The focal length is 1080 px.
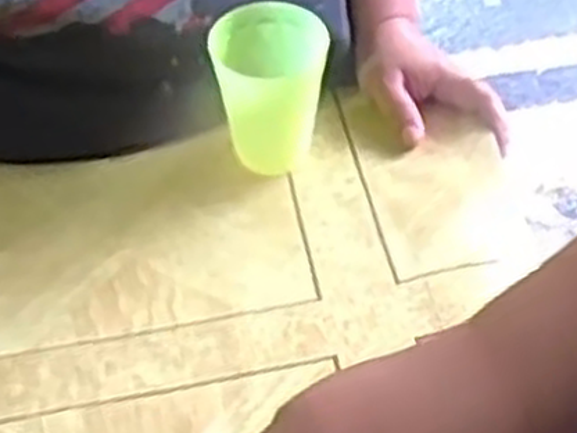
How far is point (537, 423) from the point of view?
34.8 cm

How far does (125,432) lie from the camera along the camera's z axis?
0.581 metres

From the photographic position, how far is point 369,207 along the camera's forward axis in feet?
2.261

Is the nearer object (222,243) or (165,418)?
(165,418)

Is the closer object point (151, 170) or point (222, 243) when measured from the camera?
point (222, 243)

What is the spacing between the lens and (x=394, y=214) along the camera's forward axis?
684 millimetres

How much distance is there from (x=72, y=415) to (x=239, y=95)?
0.211 m

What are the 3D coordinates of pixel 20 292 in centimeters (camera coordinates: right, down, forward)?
(-16.4, 4.6, 67.3)

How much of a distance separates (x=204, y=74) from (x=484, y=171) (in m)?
0.198

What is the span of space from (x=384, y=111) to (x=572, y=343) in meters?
0.410

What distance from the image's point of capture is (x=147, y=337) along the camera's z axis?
63.5cm

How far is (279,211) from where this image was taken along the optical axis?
0.694m

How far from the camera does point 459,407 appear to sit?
34.8cm

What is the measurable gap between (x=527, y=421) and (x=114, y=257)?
0.388 meters

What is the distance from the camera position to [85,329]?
64.4 centimetres

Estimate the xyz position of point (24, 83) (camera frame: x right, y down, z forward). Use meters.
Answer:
(-0.166, -0.084, 0.689)

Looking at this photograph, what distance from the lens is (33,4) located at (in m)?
0.653

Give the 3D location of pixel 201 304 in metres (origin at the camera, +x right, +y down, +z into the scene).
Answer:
(-0.050, 0.052, 0.641)

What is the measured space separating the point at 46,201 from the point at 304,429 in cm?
41.7

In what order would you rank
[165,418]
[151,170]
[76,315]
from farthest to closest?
[151,170]
[76,315]
[165,418]

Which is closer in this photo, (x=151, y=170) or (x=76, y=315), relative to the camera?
(x=76, y=315)

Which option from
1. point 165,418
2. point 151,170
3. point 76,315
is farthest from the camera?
point 151,170

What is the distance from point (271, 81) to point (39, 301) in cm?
19.6
